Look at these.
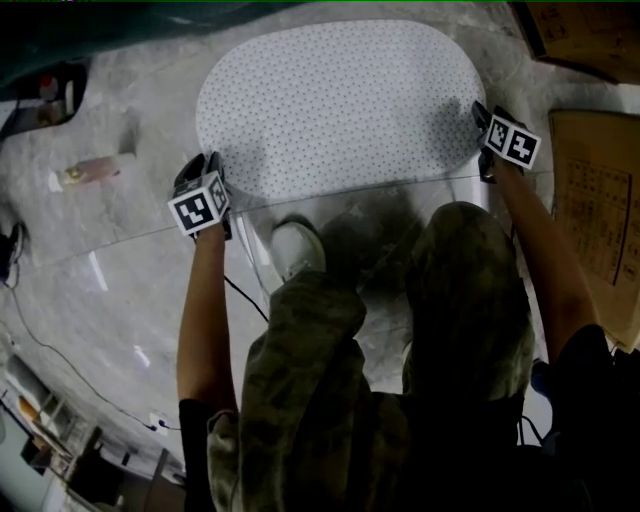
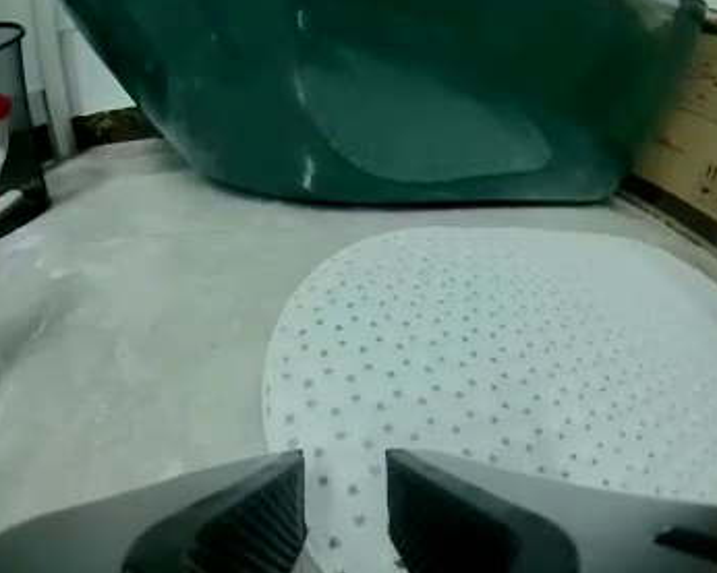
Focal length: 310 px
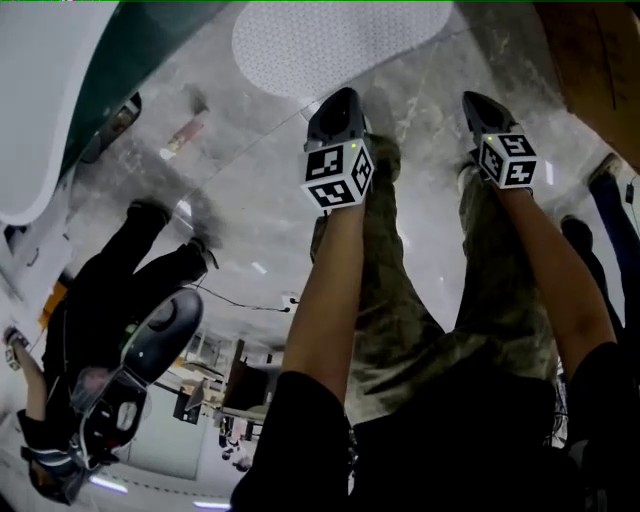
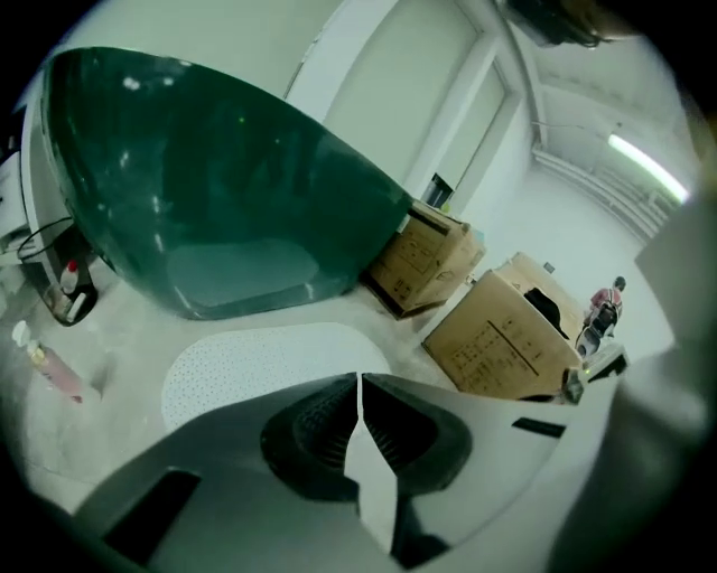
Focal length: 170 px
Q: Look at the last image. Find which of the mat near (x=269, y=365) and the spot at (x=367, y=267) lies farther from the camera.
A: the spot at (x=367, y=267)
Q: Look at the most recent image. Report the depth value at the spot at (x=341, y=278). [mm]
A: 705 millimetres
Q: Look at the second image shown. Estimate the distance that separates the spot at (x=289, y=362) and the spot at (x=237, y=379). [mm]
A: 33 millimetres
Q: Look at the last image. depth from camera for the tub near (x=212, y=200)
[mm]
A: 227 millimetres
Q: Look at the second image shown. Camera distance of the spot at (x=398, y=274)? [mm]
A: 282 millimetres
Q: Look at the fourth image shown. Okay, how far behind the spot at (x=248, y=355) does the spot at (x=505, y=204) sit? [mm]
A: 2080 millimetres
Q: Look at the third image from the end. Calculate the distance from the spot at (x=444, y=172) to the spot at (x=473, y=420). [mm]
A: 304 millimetres
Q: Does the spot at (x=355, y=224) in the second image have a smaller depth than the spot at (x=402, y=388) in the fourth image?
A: no
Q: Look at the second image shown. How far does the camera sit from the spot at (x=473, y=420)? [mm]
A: 167 millimetres
